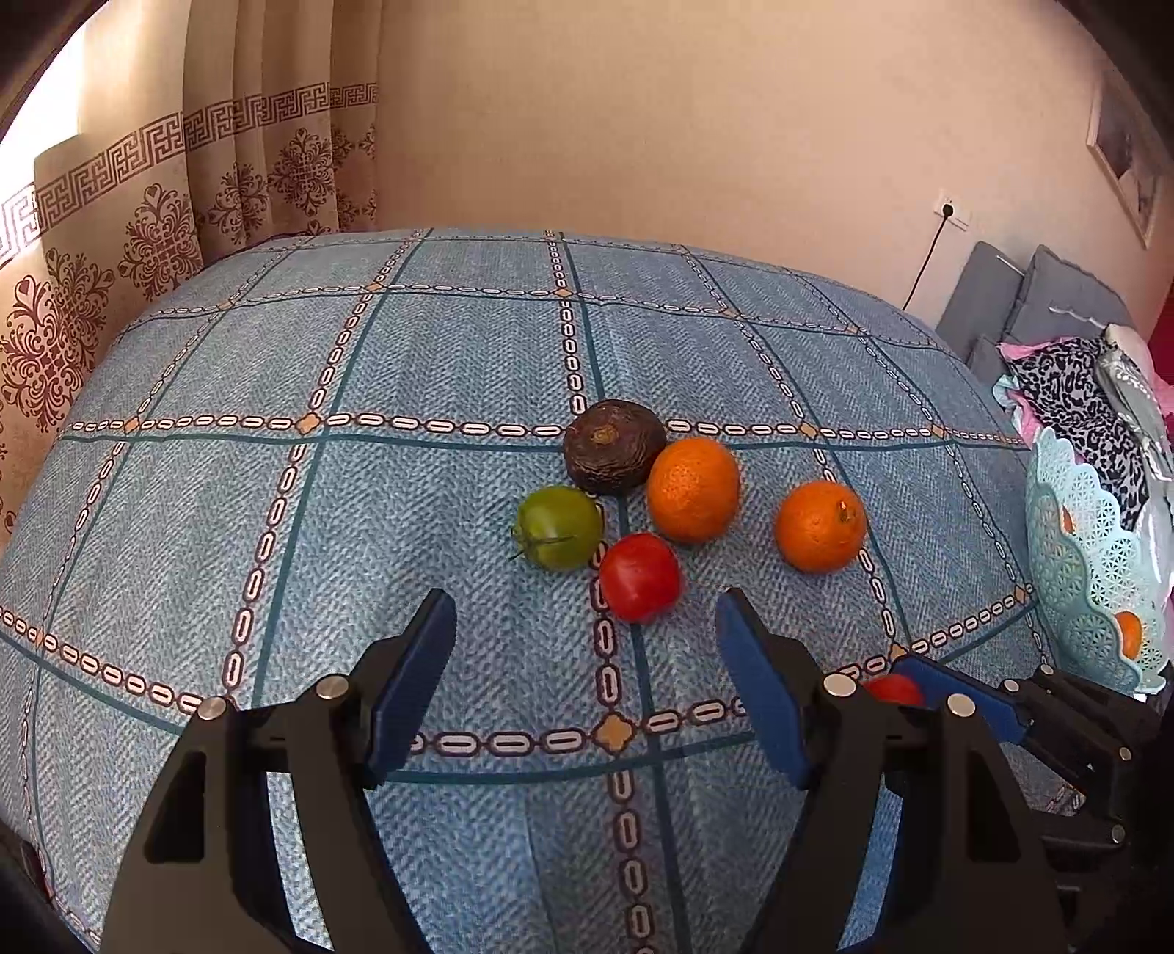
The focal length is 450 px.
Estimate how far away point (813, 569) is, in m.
0.16
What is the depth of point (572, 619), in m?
0.15
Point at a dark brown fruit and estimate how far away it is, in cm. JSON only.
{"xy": [613, 456], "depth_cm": 17.1}
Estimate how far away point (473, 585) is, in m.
0.15
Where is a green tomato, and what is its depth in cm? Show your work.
Pixel: (557, 525)
Endpoints: (517, 513), (599, 543)
Size in pixels = sqrt((599 - 517)^2 + (543 - 513)^2) = 87 px
Physical size ≈ 2.9 cm
Distance = focal length * physical size / size in pixels = 450 * 2.9 / 87 = 15.0 cm
